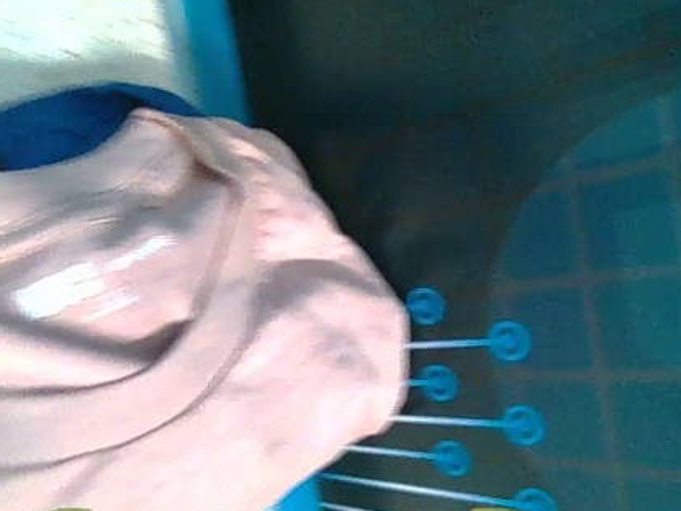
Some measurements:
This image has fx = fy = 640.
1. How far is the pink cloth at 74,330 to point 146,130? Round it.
10 cm
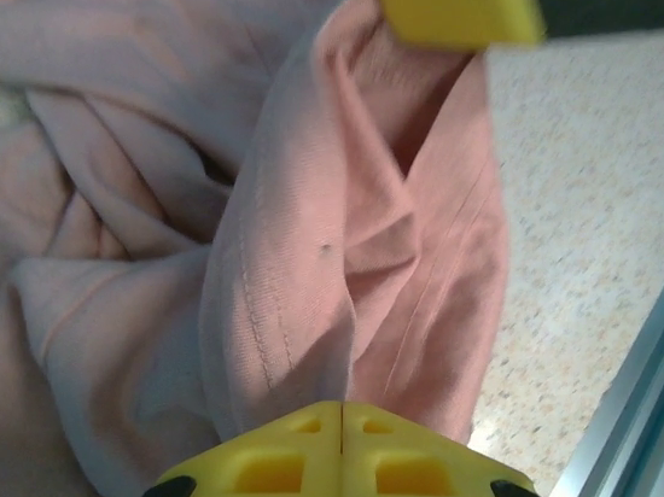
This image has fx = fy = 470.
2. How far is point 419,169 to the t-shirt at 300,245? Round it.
5 cm
